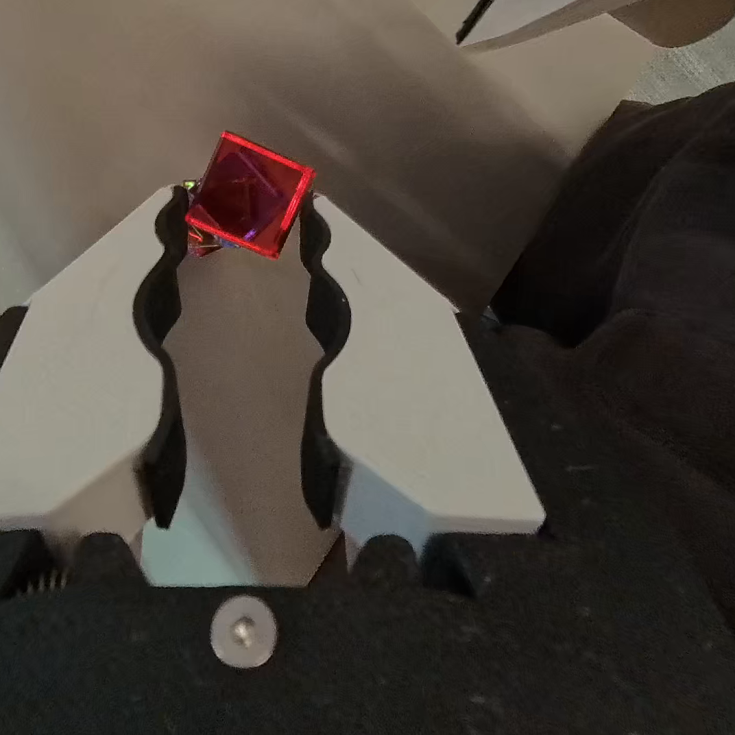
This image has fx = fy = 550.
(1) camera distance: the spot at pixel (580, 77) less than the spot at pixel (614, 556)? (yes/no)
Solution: no
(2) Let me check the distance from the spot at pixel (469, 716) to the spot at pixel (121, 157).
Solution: Going straight from the spot at pixel (469, 716) to the spot at pixel (121, 157) covers 24.4 cm.
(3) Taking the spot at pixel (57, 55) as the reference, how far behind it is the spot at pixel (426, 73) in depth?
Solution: Relative to the spot at pixel (57, 55), the spot at pixel (426, 73) is further back by 8.2 cm.
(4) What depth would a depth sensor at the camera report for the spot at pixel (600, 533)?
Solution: The spot at pixel (600, 533) lies at roughly 7.4 cm from the camera.
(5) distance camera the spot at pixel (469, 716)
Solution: The spot at pixel (469, 716) lies at roughly 5.5 cm from the camera.
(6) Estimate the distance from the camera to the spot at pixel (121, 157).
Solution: The range from the camera to the spot at pixel (121, 157) is 22.6 cm.
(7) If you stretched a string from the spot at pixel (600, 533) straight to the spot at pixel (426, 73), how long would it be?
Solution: Measured in 3D, the distance from the spot at pixel (600, 533) to the spot at pixel (426, 73) is 27.5 cm.
